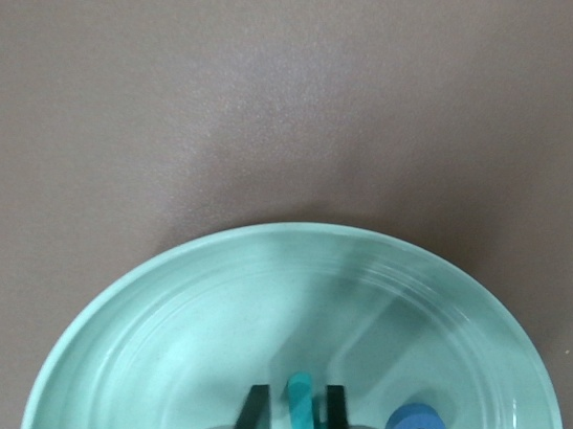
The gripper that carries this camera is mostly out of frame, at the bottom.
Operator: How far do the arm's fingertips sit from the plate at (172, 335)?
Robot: 5.7 cm.
